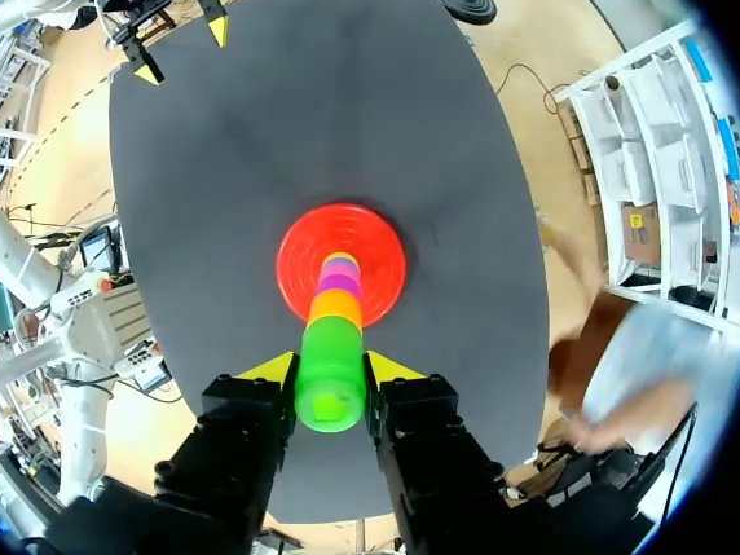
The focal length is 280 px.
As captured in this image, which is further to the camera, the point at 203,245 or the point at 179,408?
the point at 179,408

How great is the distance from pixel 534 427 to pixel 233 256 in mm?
680

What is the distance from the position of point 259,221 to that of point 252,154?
0.099m

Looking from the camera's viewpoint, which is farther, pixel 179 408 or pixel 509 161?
pixel 179 408

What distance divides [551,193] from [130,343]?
1807mm

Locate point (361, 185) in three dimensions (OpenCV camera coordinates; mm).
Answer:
(-10, -123, 353)

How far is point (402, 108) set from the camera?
0.335m

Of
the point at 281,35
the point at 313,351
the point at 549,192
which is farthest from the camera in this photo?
the point at 549,192

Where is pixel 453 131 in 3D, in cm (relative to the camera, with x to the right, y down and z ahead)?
(12.7, -20.9, 34.6)

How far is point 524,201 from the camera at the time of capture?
372 millimetres

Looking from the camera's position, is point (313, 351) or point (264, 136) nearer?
point (313, 351)

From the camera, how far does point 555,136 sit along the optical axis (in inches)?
43.50

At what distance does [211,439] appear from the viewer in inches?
2.46

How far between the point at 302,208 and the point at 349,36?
296mm

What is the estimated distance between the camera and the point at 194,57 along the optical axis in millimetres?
283

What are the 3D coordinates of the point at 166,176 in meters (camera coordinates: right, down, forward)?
(-0.320, -0.156, 0.323)

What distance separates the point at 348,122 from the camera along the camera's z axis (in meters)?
0.335

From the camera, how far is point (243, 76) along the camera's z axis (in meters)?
0.305

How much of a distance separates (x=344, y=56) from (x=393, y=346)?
0.446 meters

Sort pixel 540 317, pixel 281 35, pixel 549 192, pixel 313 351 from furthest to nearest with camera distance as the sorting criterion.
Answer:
1. pixel 549 192
2. pixel 540 317
3. pixel 281 35
4. pixel 313 351

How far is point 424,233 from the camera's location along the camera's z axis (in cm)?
37.0

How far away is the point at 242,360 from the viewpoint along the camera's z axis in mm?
384

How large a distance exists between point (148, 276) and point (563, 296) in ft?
5.751
